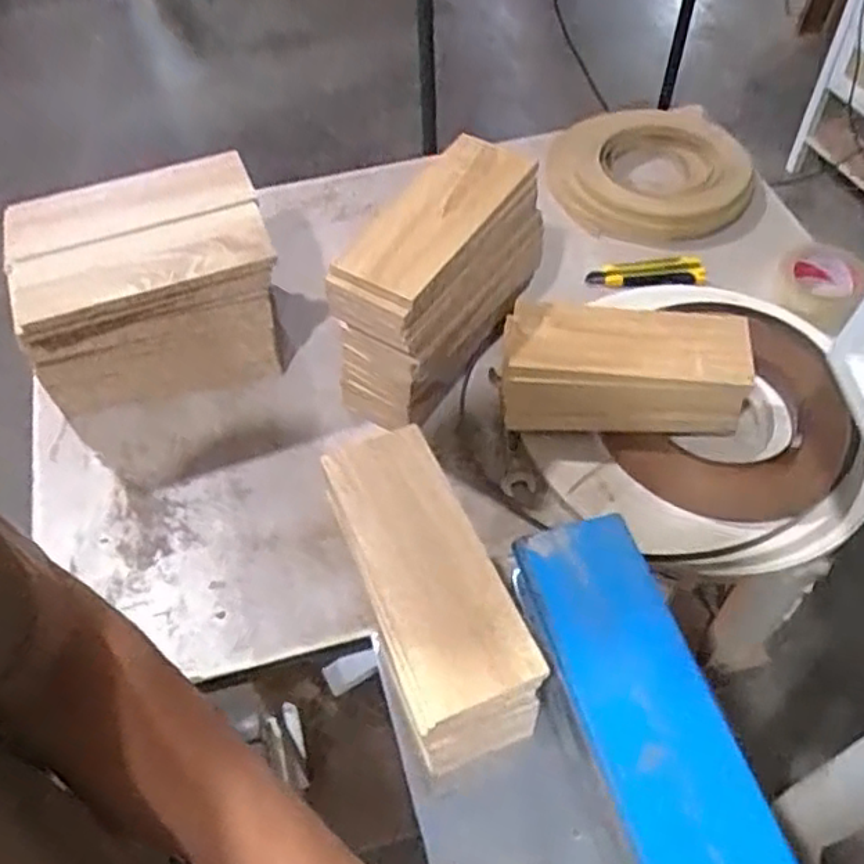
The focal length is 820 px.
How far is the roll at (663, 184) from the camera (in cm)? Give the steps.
Endpoints: (545, 181), (755, 171)
True size ≈ 28.1 cm
Size in pixels = √((755 − 545)² + (181 − 171)²) = 210 px
Distance from the camera = focal length × true size / size in pixels = 820 × 28.1 / 210 = 109.7 cm
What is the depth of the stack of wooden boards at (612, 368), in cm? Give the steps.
Endpoints: (500, 368), (754, 371)
True size ≈ 26.8 cm
Size in pixels = √((754 − 500)² + (371 − 368)²) = 254 px
Distance from the camera = focal length × true size / size in pixels = 820 × 26.8 / 254 = 86.5 cm
